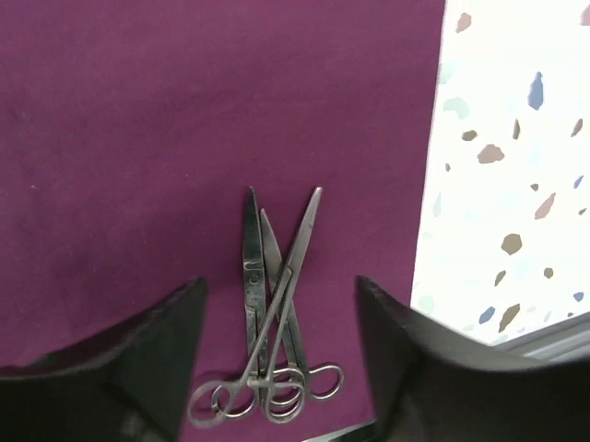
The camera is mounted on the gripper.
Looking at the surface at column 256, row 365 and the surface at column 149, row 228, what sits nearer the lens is the surface at column 149, row 228.
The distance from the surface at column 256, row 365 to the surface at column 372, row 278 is 8.2 centimeters.
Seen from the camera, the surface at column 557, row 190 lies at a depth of 24.5 centimeters.
